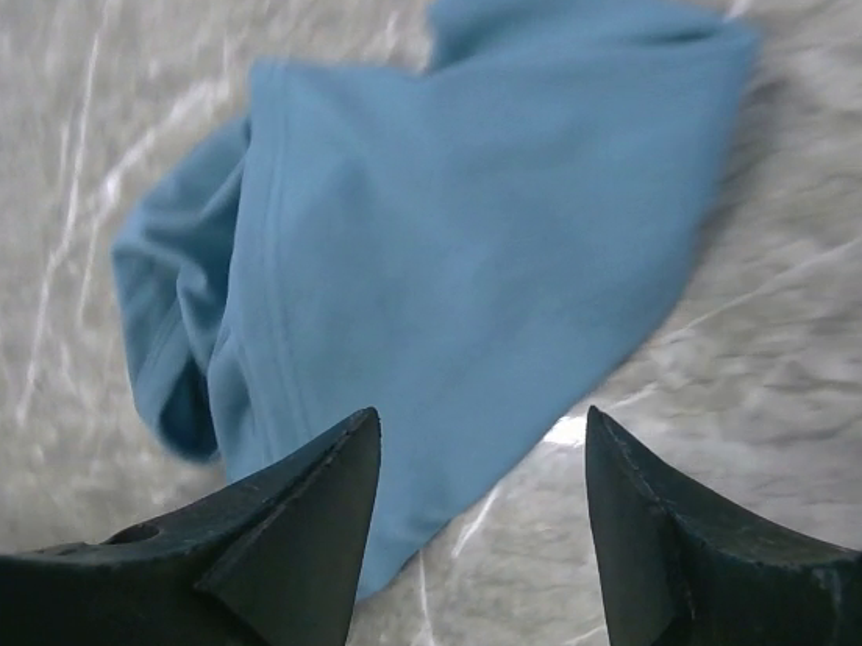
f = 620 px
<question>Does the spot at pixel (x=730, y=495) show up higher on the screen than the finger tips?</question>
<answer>no</answer>
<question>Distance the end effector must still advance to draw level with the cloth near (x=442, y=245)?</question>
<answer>about 87 mm</answer>
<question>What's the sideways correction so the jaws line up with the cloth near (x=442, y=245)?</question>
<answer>16 mm left</answer>
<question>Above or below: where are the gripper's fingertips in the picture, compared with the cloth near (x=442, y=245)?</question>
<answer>below</answer>
